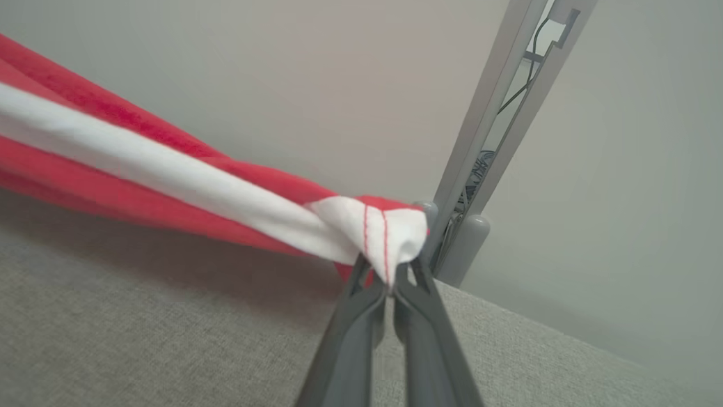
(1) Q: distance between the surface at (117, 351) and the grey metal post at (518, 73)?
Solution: 38.3 centimetres
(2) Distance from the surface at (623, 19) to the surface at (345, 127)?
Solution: 31.4 centimetres
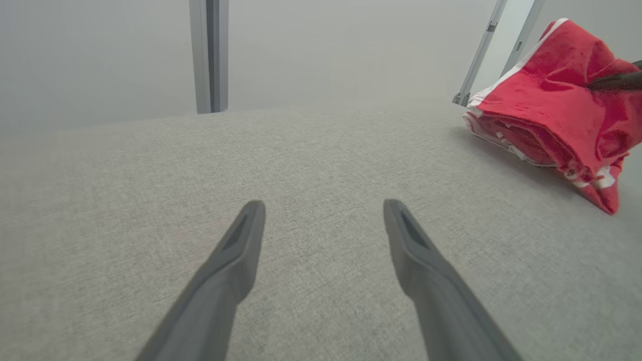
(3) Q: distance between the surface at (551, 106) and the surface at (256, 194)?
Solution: 29.8 centimetres
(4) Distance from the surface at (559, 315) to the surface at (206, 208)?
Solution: 21.4 centimetres
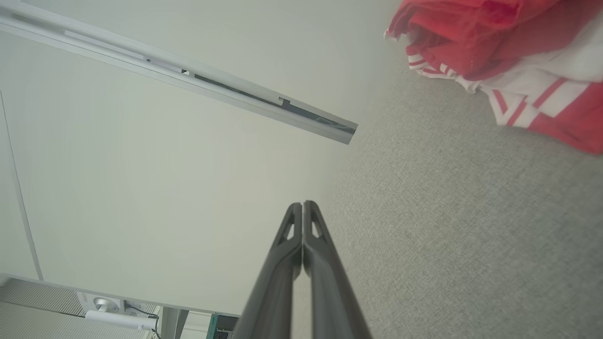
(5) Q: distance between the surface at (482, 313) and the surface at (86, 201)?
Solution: 102.9 centimetres
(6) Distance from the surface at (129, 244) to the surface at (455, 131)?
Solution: 102.0 centimetres
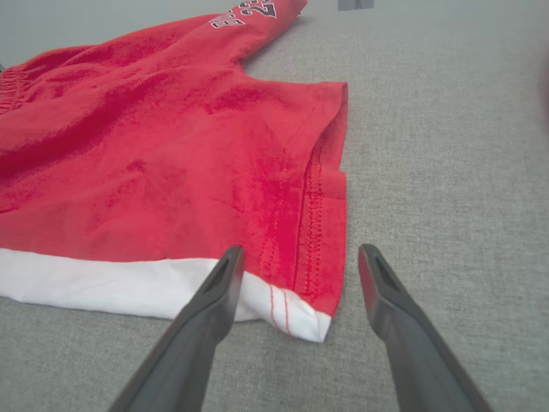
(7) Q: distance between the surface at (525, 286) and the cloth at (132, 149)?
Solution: 22.4 centimetres
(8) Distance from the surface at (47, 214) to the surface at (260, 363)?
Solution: 14.2 centimetres
